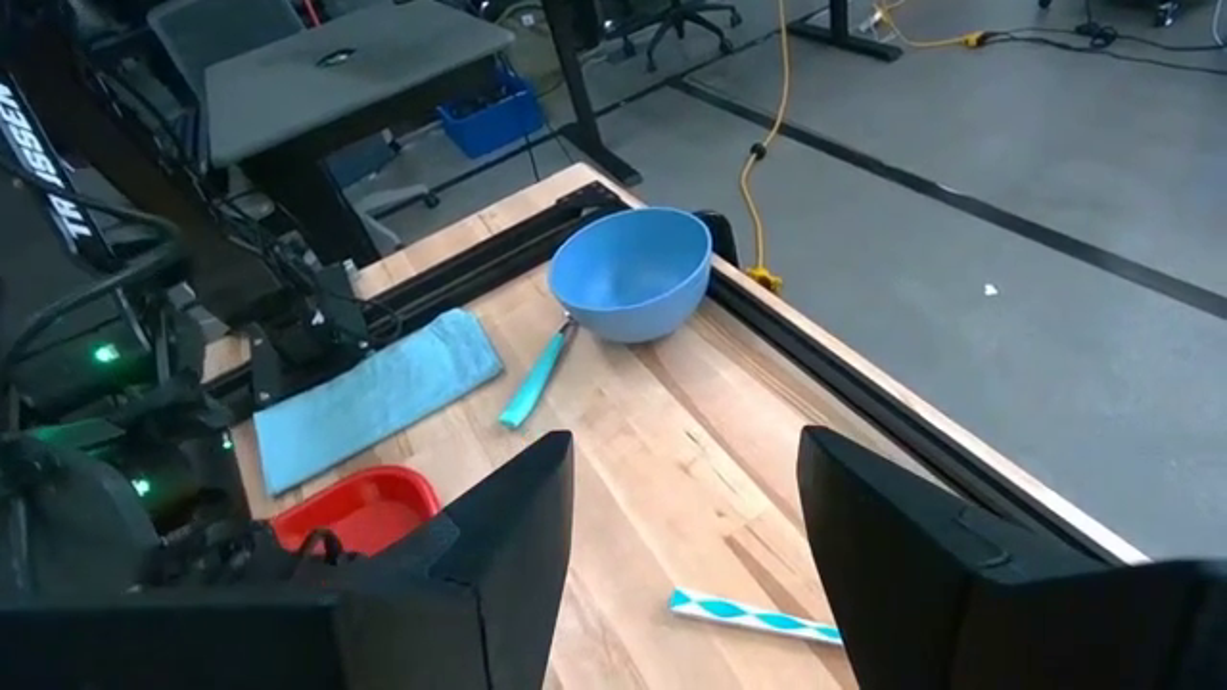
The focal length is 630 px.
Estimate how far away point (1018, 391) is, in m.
1.43
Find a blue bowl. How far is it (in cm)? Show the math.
Location: (633, 265)
Endpoints: (549, 276), (708, 276)
Span in the image = 708 − 549 = 159 px
Physical span ≈ 14.6 cm
Depth = focal length × physical span / span in the image = 630 × 14.6 / 159 = 57.8 cm
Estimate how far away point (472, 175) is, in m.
2.90
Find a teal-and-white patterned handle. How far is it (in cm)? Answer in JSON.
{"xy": [693, 604], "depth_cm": 38.4}
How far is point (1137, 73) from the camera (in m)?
2.27
